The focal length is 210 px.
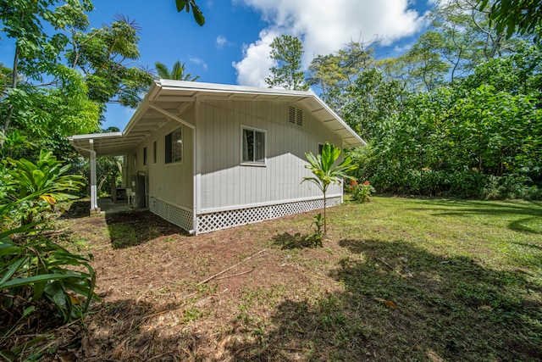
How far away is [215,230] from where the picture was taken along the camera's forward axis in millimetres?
5809

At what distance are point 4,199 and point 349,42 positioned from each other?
28.3 metres

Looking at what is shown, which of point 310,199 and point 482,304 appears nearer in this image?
point 482,304

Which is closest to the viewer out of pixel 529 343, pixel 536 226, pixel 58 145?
pixel 529 343

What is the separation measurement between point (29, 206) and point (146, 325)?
9.86ft

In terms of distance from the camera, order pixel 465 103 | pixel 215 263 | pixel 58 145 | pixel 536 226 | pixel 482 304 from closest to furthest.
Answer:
pixel 482 304 → pixel 215 263 → pixel 536 226 → pixel 465 103 → pixel 58 145

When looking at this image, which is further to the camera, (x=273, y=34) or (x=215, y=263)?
(x=273, y=34)

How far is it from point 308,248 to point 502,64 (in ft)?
54.0

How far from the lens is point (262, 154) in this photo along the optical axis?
6.94 meters

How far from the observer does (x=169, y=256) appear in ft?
14.0

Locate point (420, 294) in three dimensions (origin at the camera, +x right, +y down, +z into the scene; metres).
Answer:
(2.07, 1.57, 2.92)

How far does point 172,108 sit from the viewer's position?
20.3ft

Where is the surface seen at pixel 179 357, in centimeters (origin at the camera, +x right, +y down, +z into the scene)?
(-84, 161, 193)

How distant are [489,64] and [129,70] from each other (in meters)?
23.5

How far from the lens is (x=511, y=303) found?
2.69m

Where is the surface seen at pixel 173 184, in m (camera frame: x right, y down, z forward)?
(-3.15, 0.11, 6.79)

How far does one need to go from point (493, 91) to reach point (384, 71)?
1434 centimetres

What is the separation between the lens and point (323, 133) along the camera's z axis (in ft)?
30.7

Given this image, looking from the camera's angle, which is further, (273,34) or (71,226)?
(273,34)

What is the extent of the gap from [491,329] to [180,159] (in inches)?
270

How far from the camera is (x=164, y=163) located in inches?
296

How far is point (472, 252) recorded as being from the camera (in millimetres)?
4180

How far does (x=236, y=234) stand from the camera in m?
5.50
